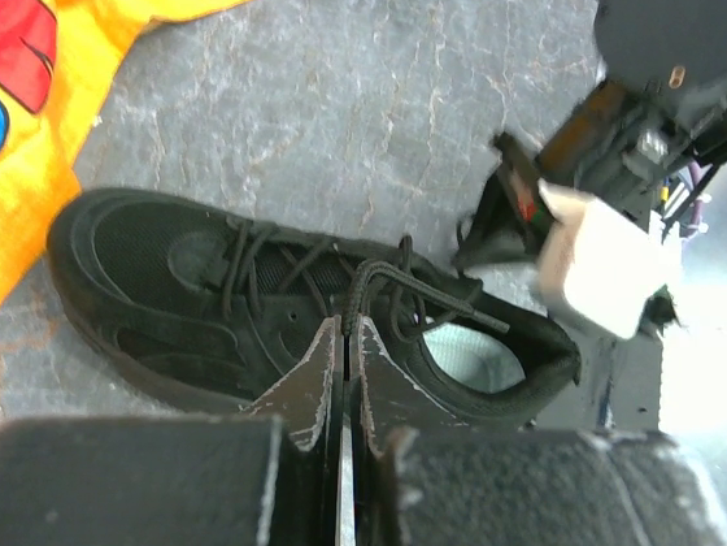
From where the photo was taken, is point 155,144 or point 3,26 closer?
point 3,26

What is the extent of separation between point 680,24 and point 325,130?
0.250 metres

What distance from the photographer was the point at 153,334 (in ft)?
0.787

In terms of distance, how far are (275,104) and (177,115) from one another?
73 millimetres

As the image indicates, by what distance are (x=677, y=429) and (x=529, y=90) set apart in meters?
0.334

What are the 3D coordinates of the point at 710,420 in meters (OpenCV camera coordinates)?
(0.297, 0.126, 0.437)

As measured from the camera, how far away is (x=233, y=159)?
34.7 cm

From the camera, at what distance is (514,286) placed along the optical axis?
0.407 metres

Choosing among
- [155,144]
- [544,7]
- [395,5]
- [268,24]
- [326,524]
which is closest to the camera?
[326,524]

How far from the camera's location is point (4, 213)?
10.07 inches

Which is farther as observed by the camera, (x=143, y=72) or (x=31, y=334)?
(x=143, y=72)

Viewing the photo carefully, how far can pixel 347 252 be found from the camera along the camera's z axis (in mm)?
237

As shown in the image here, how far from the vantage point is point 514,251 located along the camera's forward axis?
1.052 ft

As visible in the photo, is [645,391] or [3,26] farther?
[645,391]

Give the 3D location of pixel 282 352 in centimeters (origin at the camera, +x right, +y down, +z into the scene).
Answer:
(-3.9, 3.8, 24.5)

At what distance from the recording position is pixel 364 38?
1.442ft

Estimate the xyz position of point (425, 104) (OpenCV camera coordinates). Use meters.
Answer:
(0.053, -0.146, 0.440)

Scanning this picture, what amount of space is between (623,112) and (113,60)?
311 millimetres

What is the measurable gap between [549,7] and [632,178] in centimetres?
41.2

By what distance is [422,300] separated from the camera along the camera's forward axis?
0.227 meters

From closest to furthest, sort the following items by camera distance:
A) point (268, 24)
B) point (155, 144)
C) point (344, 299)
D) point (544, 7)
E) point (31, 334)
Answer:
point (344, 299), point (31, 334), point (155, 144), point (268, 24), point (544, 7)

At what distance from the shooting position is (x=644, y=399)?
0.413 m

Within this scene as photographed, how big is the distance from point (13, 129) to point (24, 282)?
0.081 metres
